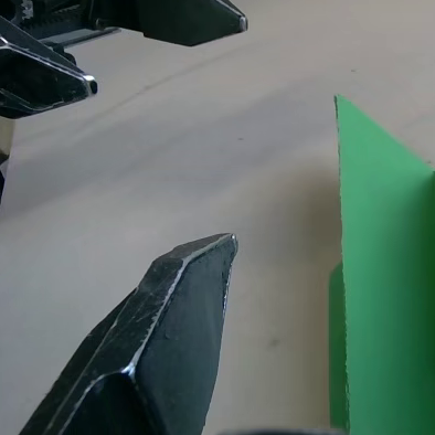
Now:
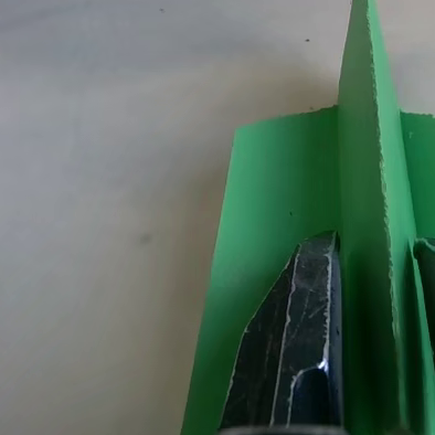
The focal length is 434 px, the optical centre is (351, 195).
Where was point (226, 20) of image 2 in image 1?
[298, 135]
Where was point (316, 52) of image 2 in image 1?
hidden
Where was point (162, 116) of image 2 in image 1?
[268, 231]
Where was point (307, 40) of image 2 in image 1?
hidden
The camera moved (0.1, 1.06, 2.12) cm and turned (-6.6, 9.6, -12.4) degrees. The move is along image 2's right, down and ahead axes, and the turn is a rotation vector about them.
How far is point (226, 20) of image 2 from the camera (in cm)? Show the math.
Match in image 1: (298, 135)
Lens distortion: small
Corrected for the turn = (298, 135) rotated by (6.6, -9.6, 12.4) degrees = (241, 62)
Shift in y = 62 - 20 = 42 px
Pixels from centre = 62 - 195 = -133 px
Depth = (focal length * move down - pixels from centre * move ahead) / shift = (434 * 1.06 - (-133) * 2.12) / 42 = (460.04 - (-281.96)) / 42 = 742 / 42 = 17.7 cm
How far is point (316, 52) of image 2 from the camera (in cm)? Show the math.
Match in image 1: hidden, so can't triangulate
Depth by eye ≈ 16.0 cm
